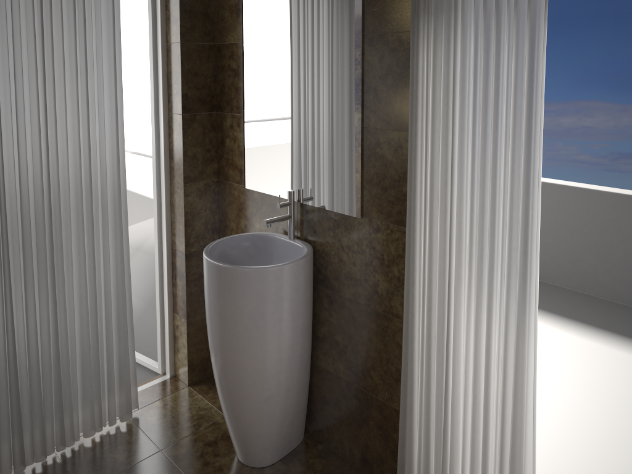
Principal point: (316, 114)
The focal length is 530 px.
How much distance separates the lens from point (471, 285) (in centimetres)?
175

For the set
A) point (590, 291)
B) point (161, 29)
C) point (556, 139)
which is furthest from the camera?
point (556, 139)

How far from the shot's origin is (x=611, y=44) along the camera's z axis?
14.6m

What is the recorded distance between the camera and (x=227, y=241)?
7.81ft

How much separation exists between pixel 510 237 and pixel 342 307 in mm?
875

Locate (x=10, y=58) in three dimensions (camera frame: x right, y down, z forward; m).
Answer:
(-1.21, -0.22, 2.10)

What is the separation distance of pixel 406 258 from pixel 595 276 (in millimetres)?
2767

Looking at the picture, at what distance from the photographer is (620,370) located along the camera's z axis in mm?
2985

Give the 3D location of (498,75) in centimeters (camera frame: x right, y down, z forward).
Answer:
(56, -12, 163)

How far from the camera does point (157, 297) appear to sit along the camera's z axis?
2.87 m

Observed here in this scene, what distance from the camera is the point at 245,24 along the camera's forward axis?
8.42 ft

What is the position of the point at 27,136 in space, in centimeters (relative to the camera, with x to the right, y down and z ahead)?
(-117, 9, 216)

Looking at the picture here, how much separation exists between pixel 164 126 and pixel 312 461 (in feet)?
5.51

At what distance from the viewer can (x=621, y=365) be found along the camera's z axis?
303 centimetres

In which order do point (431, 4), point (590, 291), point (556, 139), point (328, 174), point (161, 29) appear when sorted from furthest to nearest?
point (556, 139)
point (590, 291)
point (161, 29)
point (328, 174)
point (431, 4)

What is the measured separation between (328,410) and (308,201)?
0.91 m

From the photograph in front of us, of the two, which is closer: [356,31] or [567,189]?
[356,31]

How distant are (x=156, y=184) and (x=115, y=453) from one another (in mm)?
1209

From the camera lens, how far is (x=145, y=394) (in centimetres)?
272

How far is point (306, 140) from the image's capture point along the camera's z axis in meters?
2.30

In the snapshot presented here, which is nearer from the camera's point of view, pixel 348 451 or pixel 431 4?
pixel 431 4

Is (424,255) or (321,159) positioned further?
(321,159)

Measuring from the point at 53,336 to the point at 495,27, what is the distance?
2143 millimetres
